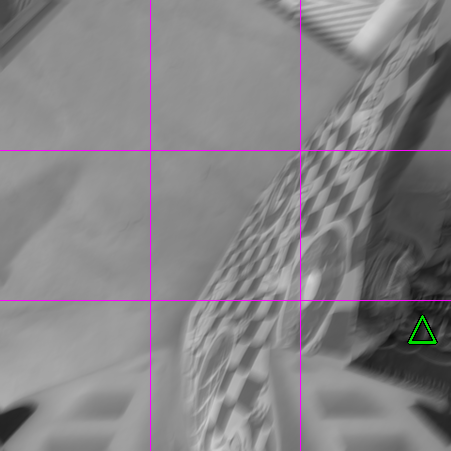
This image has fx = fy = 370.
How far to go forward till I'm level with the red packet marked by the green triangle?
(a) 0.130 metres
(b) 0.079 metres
(a)
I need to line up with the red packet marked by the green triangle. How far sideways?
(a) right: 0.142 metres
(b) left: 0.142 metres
(a)
